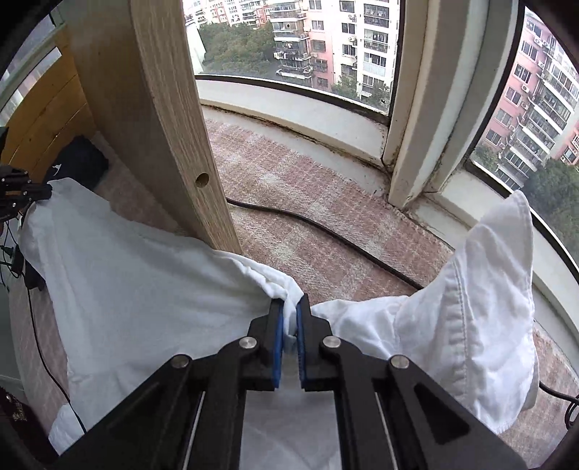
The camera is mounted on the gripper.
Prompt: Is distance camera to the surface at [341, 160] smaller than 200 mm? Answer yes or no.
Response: yes

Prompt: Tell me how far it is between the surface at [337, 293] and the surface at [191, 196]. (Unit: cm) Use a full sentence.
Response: The estimated distance from the surface at [191, 196] to the surface at [337, 293] is 8.3 cm.

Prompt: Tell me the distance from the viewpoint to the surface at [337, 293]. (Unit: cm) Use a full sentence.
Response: The distance between the lens and the surface at [337, 293] is 10.6 cm.

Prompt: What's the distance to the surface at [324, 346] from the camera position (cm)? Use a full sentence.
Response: From the viewpoint of this photo, the surface at [324, 346] is 7.2 cm away.

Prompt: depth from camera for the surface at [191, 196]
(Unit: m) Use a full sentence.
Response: Looking through the camera, the surface at [191, 196] is about 0.093 m away.

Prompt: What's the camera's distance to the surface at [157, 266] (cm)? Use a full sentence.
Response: The z-distance from the camera to the surface at [157, 266] is 12.6 cm.

